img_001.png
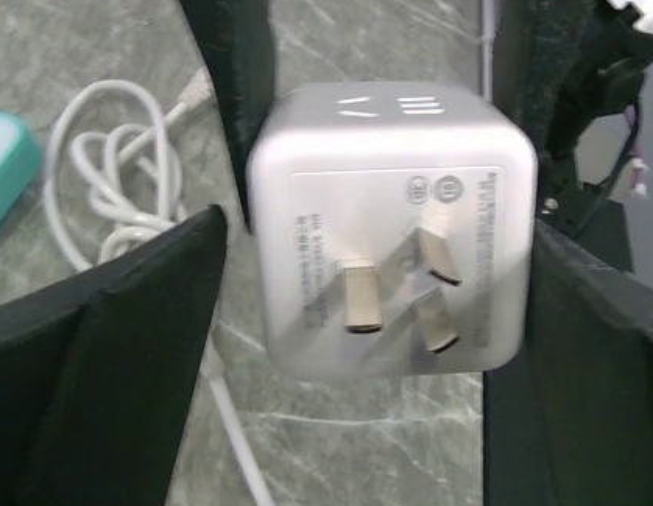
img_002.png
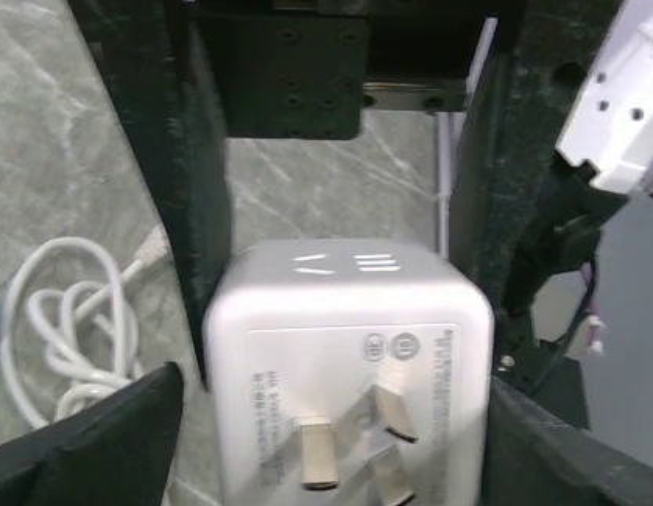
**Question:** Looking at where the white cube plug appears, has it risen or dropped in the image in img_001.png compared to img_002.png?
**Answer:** risen

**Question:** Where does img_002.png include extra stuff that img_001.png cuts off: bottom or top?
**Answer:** top

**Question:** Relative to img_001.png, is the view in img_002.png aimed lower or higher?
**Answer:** higher

